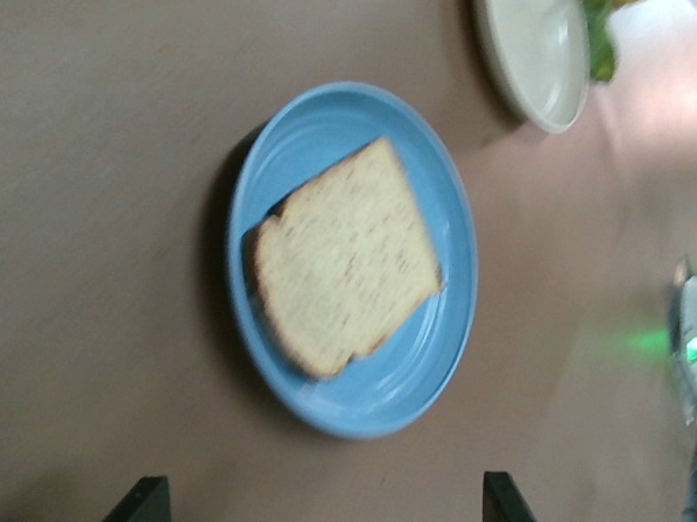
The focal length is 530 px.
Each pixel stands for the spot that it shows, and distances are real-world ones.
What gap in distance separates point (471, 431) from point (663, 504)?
0.556 meters

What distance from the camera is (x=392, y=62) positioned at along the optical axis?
0.374 metres

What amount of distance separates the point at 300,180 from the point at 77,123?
0.116 m

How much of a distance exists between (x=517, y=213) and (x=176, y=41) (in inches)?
13.19

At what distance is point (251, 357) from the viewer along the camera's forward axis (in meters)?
0.275

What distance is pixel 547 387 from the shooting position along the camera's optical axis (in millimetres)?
505

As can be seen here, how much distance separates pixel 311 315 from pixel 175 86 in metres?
0.130

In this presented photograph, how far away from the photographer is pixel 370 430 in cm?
30.2

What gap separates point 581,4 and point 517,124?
0.728 feet

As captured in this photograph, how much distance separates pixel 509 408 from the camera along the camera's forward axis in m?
0.451

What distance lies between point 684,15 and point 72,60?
1.208m

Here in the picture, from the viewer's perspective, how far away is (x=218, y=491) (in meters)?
0.254

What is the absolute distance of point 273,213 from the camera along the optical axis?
280 millimetres

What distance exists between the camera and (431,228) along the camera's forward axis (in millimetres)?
374

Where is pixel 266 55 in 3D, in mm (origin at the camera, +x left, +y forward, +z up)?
(45, 297, 113)

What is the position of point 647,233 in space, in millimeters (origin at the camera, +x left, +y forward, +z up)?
(-446, 776, 41)

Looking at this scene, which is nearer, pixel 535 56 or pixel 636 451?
pixel 535 56

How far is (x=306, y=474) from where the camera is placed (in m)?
0.292

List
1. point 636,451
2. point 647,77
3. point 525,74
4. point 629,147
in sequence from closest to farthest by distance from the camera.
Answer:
point 525,74
point 636,451
point 629,147
point 647,77

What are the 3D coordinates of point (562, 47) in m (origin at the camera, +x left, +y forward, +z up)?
(-0.224, 0.555, 0.224)

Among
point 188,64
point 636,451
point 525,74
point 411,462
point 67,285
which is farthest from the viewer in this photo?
point 636,451

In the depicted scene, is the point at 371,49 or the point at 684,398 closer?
the point at 371,49

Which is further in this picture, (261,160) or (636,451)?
(636,451)
